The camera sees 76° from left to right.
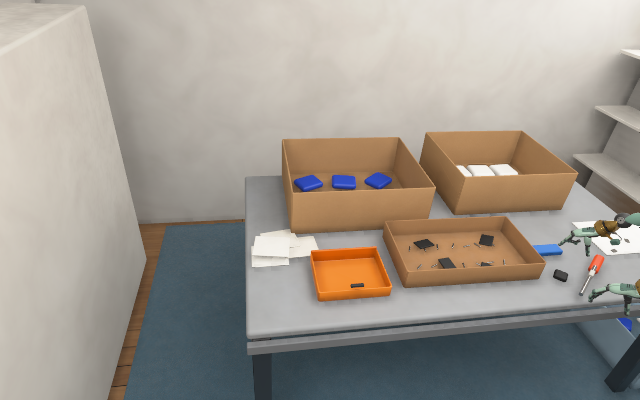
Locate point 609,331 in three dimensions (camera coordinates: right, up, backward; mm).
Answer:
(1572, -714, -2218)

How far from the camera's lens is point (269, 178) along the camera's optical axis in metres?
2.203

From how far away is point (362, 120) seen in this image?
2.834 m

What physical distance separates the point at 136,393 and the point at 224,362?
0.422 metres

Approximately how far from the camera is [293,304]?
4.870ft

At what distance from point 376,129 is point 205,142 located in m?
1.184

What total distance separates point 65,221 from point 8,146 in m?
0.425

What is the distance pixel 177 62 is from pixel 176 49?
0.246ft

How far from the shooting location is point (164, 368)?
2059 millimetres

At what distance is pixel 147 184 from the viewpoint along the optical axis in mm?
2852

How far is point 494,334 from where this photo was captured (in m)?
2.351

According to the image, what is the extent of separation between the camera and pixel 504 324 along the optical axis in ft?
5.008

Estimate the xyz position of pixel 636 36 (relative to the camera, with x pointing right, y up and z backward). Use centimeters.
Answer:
(217.1, 112.2, -280.2)

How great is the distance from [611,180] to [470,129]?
1.039 m

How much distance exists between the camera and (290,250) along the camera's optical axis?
171.4 centimetres

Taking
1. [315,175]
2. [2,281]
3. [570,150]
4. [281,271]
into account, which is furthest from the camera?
[570,150]

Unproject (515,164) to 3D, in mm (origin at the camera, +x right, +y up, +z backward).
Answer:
(1173, 213, -2451)

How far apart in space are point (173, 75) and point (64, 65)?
89.7cm

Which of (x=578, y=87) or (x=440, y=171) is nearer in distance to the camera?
(x=440, y=171)

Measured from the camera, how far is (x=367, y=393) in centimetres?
200.9

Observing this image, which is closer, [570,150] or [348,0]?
[348,0]

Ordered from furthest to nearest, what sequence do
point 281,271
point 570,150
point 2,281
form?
point 570,150
point 281,271
point 2,281

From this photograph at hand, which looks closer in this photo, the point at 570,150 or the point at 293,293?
the point at 293,293
